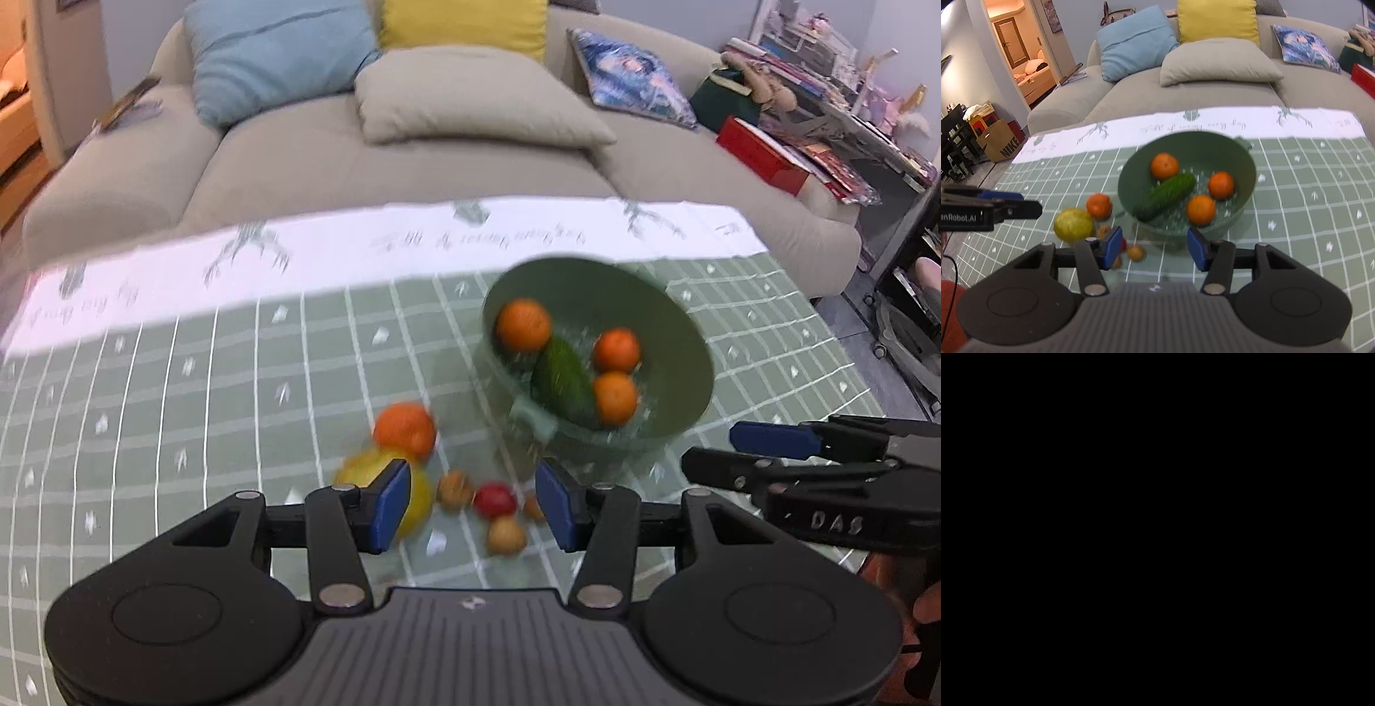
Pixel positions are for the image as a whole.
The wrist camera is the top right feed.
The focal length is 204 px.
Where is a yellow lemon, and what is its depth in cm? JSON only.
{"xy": [1074, 224], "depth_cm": 29.2}
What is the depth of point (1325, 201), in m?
0.26
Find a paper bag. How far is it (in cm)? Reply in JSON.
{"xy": [1000, 144], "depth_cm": 152.2}
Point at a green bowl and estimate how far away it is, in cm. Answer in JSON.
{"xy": [1198, 147], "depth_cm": 34.8}
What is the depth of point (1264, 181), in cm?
32.6
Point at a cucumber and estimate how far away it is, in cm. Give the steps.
Location: (1166, 197)
Edge pixels: (1158, 186), (1171, 206)
Apparent size = √((1171 − 1158)² + (206 − 186)²) = 24 px
Physical size ≈ 3.3 cm
Distance = focal length × physical size ÷ apparent size = 204 × 3.3 ÷ 24 = 28.0 cm
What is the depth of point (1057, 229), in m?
0.29
